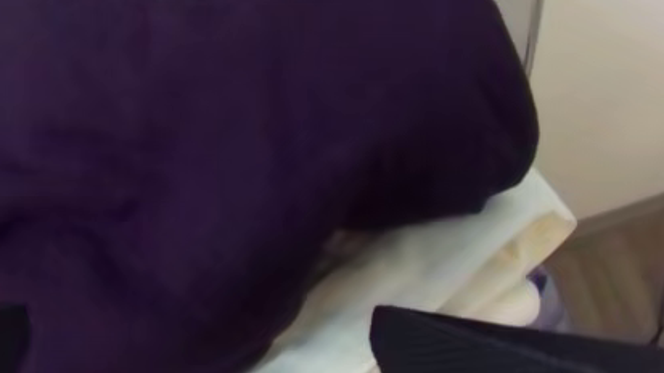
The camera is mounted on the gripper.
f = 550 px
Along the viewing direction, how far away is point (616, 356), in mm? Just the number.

59

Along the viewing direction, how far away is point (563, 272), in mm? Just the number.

1249

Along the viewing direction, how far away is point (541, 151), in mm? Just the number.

912

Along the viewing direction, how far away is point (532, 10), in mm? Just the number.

661

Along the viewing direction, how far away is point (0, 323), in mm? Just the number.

81

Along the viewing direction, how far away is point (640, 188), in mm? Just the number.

1127

